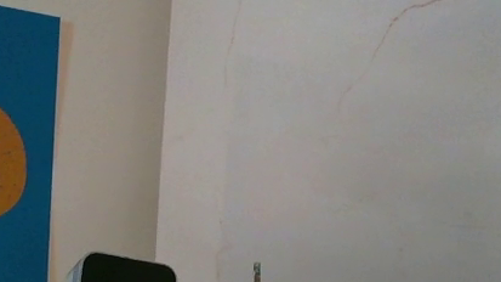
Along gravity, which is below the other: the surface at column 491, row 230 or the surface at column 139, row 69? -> surface at column 491, row 230
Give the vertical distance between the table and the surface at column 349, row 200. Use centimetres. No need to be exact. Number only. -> 0
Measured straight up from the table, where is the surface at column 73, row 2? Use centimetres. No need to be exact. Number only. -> 11
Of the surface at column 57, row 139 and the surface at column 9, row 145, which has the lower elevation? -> surface at column 57, row 139
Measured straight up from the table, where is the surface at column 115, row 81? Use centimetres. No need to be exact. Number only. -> 5
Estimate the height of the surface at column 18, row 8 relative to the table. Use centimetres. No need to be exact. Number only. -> 18
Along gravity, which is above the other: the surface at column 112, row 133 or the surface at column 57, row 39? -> surface at column 57, row 39
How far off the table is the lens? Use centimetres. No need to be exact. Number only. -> 20
